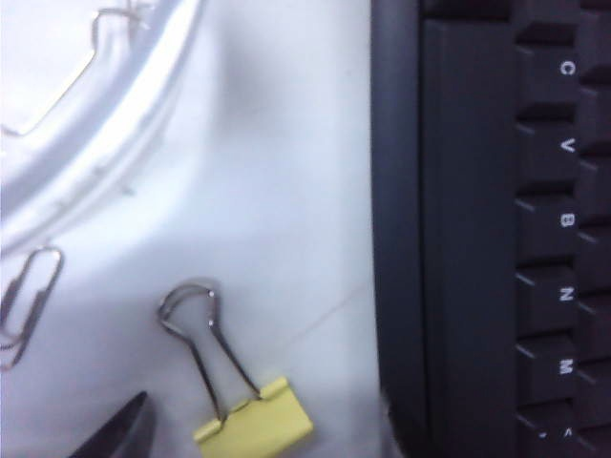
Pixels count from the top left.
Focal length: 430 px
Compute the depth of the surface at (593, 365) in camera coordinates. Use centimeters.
The surface at (593, 365) has a depth from the camera of 11.9 cm.
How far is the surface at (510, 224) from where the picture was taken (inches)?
The z-distance from the camera to the surface at (510, 224) is 4.3 in.
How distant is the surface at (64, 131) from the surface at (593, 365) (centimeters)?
The surface at (64, 131) lies at a distance from the surface at (593, 365) of about 14.5 cm.
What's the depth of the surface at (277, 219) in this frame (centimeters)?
In camera coordinates, the surface at (277, 219) has a depth of 11.1 cm.
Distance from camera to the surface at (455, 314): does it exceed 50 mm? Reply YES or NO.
YES
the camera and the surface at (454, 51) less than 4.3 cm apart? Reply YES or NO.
NO
